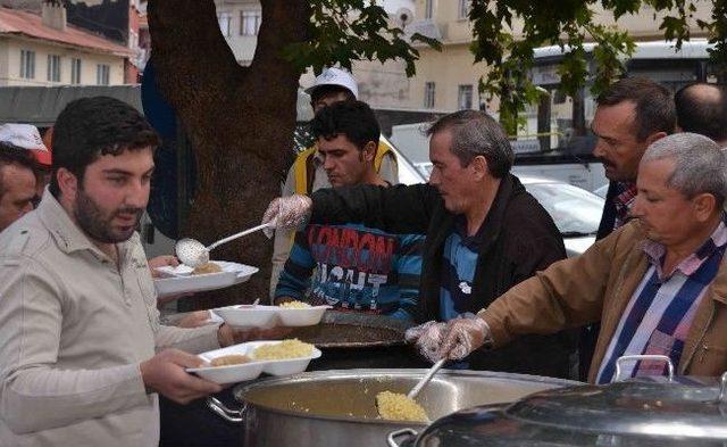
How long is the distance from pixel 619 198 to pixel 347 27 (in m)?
2.73

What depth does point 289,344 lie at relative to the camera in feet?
11.8

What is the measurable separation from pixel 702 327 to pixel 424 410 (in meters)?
0.77

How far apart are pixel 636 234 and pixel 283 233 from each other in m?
2.39

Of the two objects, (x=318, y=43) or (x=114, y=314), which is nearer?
(x=114, y=314)

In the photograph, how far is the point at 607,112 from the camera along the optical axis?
515 centimetres

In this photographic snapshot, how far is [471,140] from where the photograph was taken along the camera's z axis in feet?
15.6

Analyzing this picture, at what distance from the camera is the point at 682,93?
18.5ft

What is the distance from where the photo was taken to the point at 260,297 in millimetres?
7250

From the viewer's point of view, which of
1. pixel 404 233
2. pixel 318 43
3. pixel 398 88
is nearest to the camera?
pixel 404 233

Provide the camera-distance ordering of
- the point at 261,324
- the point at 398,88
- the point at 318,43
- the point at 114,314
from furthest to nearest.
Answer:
the point at 398,88, the point at 318,43, the point at 261,324, the point at 114,314

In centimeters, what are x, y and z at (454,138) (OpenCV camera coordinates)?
(32, -30, 479)

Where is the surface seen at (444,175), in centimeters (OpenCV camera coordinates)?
(28, -17, 479)

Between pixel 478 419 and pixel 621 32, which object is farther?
pixel 621 32

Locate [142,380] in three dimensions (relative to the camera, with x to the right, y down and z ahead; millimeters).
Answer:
(-508, 360, 3166)

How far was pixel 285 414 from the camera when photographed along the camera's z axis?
333cm

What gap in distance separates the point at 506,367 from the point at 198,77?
324 cm

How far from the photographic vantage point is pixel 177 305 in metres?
8.30

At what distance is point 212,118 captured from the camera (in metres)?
7.23

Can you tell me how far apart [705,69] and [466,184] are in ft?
44.4

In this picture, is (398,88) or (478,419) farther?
(398,88)

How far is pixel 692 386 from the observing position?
254cm

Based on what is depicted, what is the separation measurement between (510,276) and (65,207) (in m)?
1.69
